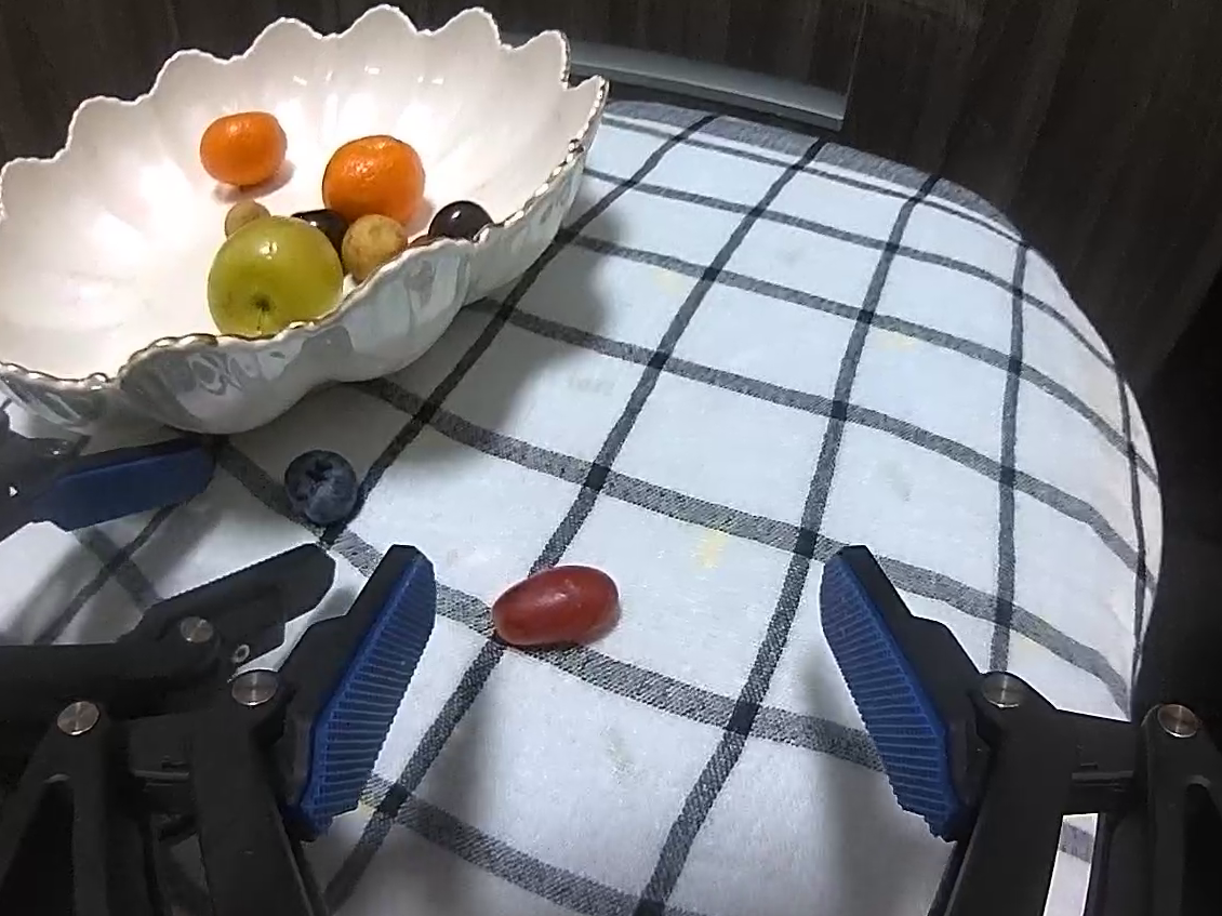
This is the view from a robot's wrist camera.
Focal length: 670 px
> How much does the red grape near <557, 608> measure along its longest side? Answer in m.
0.031
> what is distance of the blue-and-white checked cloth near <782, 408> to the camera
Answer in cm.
21.0
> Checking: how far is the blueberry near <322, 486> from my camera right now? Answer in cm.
16.9
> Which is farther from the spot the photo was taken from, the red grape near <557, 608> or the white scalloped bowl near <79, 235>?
white scalloped bowl
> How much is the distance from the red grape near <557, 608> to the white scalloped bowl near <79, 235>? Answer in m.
0.285
